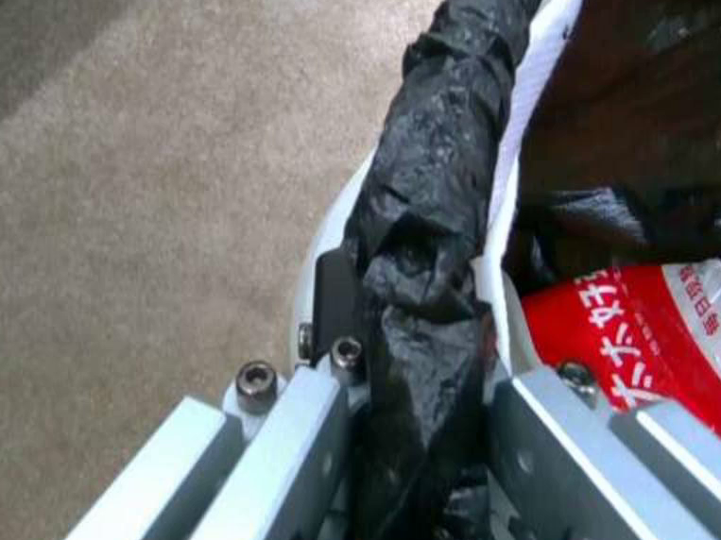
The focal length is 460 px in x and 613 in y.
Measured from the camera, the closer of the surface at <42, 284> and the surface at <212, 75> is the surface at <42, 284>.
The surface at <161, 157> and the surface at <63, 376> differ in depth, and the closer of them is the surface at <63, 376>.
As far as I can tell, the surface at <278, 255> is 49.6 cm from the camera.
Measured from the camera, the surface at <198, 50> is 55.1 cm away.
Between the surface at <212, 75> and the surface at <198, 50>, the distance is 3.4 cm.
